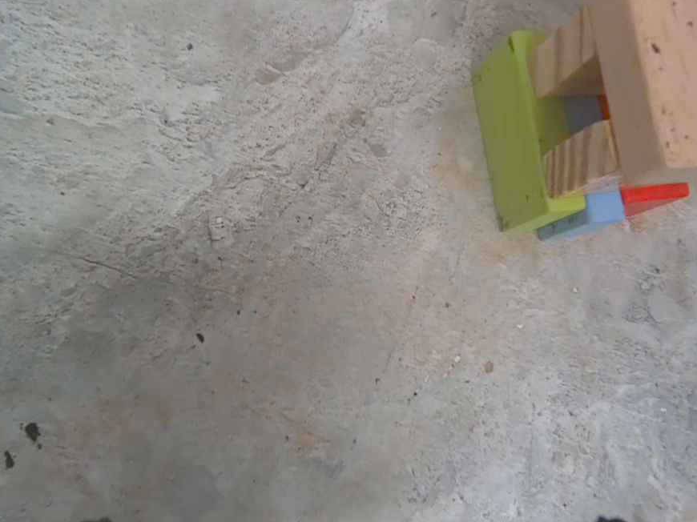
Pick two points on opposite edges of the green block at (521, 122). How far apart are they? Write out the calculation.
Actual span ≈ 6.2 cm
Edge pixels: (503, 44), (545, 225)
Apparent span = √((545 - 503)² + (225 - 44)²) = 186 px
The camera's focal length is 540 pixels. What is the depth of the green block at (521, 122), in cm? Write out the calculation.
Distance = focal length × actual span / apparent span = 540 × 6.2 / 186 = 18.0 cm
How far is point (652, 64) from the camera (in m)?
0.136
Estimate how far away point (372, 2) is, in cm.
20.6
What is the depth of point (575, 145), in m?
0.159
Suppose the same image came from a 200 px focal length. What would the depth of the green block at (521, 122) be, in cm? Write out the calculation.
Distance = focal length × actual span / apparent span = 200 × 6.2 / 186 = 6.7 cm
